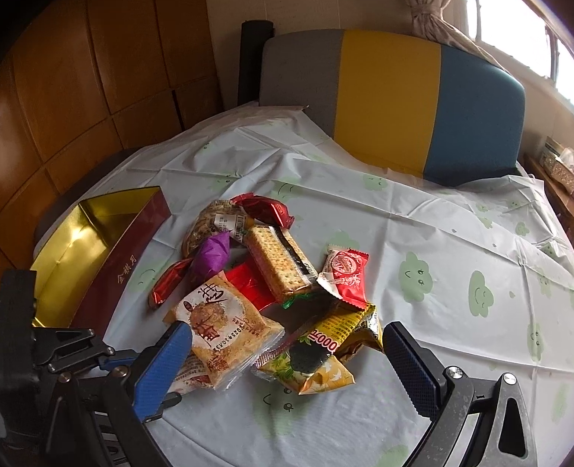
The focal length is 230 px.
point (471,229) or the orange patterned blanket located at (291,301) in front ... orange patterned blanket not visible
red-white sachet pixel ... (346,274)
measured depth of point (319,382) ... 5.2 inches
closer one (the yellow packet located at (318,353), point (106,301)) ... the yellow packet located at (318,353)
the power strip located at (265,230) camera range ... not in frame
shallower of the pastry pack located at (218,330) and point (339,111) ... the pastry pack located at (218,330)
